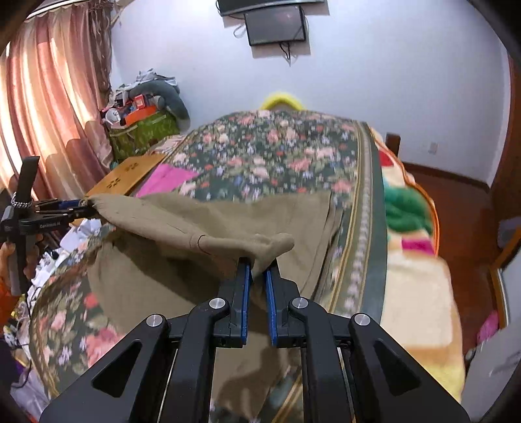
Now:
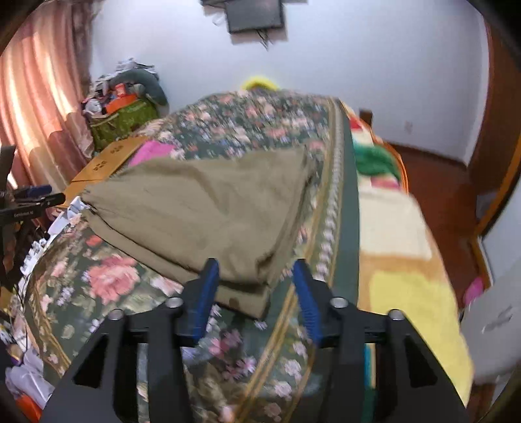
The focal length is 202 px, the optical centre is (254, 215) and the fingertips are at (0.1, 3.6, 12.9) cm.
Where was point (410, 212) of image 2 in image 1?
[439, 287]
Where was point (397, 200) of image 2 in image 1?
[427, 272]
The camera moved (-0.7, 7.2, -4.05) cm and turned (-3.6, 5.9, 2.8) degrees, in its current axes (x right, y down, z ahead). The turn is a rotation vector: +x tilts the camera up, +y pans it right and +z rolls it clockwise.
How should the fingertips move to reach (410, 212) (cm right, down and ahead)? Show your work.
In image 1: (439, 287)
Lens distortion: too large to triangulate
Depth ~ 22.4 cm
Right of the camera ~ 22.1 cm
Down from the camera ~ -0.5 cm
Offset = (right, down, depth) - fingertips = (22.1, -0.5, 22.4) - (0.1, 3.6, 12.9) = (22.0, -4.1, 9.5) cm
Would the fingertips close on that exact spot? no
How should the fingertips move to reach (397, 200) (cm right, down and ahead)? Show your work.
In image 1: (427, 272)
Lens distortion: too large to triangulate
Depth ~ 24.0 cm
Right of the camera ~ 20.7 cm
Down from the camera ~ -2.3 cm
Offset = (right, down, depth) - fingertips = (20.7, -2.3, 24.0) - (0.1, 3.6, 12.9) = (20.6, -5.9, 11.1) cm
Would the fingertips close on that exact spot? no
